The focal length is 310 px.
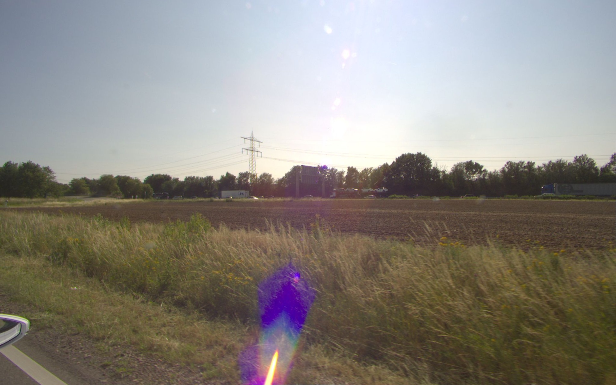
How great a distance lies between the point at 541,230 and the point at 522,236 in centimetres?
232

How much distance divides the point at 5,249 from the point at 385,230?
12.1 metres

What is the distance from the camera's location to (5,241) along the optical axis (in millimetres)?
10764

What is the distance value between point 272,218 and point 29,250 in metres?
9.67

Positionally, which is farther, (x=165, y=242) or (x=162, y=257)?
(x=165, y=242)

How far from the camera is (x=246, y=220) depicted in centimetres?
1571

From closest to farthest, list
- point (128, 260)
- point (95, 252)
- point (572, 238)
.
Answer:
point (128, 260), point (95, 252), point (572, 238)

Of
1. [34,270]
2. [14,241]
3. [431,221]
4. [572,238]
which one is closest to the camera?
[34,270]

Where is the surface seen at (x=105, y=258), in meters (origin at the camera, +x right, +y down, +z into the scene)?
(-4.48, 1.27, 6.96)

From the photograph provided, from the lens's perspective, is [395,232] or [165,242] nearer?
[165,242]

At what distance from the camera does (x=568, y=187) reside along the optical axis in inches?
3067

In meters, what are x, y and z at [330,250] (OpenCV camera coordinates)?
(0.45, 1.00, 6.30)

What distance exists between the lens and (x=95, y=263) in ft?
24.1

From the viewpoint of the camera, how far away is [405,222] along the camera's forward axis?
46.6 ft

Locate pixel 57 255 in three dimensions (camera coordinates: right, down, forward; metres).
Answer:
(-6.21, 1.37, 7.81)

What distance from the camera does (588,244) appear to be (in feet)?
27.4

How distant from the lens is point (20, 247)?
9.15 metres

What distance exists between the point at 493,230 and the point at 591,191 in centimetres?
8877

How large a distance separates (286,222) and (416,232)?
243 inches

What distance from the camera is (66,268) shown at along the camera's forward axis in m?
7.04

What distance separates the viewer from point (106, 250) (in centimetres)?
718

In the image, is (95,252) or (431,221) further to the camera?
(431,221)

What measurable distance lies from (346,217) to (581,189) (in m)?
87.5
